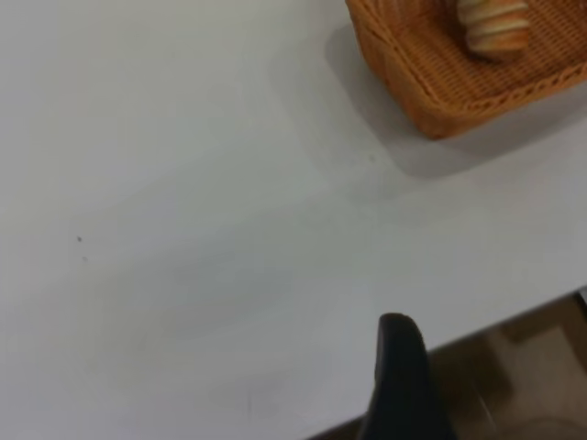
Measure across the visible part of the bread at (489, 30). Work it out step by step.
Real size: about 5.5 cm
Endpoints: (465, 30), (527, 30)
Size in the image = 527 - 465 = 62 px
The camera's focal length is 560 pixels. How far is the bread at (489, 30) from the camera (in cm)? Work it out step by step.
Depth = focal length * real size / size in the image = 560 * 5.5 / 62 = 49.7 cm
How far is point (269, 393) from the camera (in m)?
0.432
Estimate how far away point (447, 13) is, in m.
0.577
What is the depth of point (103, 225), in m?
0.494
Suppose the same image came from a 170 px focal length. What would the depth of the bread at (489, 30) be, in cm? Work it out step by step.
Depth = focal length * real size / size in the image = 170 * 5.5 / 62 = 15.1 cm
